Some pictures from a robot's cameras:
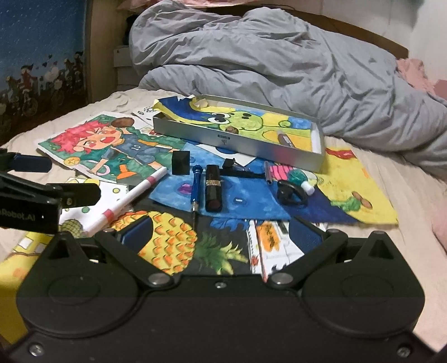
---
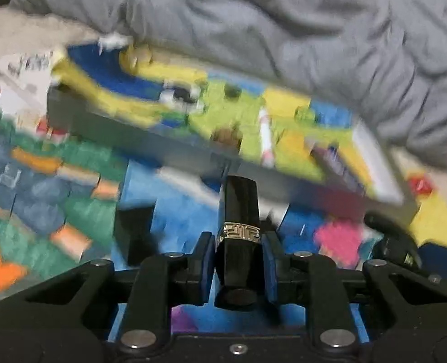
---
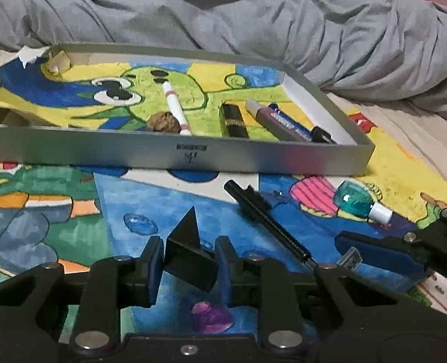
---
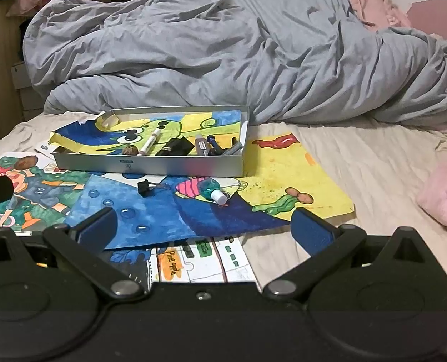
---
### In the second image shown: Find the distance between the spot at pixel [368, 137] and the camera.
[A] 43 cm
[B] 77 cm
[A]

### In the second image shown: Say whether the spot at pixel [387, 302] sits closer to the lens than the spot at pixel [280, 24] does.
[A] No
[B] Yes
[B]

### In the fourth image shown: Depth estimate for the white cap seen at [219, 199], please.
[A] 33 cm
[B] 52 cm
[A]

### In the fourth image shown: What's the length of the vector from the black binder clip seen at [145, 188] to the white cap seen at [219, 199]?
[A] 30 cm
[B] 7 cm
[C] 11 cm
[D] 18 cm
[C]

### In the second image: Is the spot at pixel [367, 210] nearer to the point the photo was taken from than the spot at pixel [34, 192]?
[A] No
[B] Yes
[A]

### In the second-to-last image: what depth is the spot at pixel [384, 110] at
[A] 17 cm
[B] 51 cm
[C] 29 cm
[B]

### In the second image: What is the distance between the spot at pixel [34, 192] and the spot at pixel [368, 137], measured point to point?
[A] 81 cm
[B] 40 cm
[B]

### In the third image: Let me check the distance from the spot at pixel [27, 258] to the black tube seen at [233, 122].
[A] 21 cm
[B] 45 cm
[A]

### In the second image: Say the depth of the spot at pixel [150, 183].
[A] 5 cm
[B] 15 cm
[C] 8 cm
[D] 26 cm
[D]

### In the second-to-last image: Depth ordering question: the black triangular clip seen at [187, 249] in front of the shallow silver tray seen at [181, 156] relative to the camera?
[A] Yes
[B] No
[A]

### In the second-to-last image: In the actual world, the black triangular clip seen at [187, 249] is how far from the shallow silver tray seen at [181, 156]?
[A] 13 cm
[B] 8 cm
[A]

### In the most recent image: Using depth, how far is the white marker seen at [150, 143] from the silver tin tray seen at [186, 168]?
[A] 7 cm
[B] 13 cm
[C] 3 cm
[B]

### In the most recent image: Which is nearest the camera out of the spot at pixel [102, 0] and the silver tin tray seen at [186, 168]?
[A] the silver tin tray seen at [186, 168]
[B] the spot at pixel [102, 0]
[A]

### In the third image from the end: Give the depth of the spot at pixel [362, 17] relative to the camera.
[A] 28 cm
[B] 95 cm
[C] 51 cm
[C]

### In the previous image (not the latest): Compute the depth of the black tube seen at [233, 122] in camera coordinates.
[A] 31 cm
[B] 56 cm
[A]

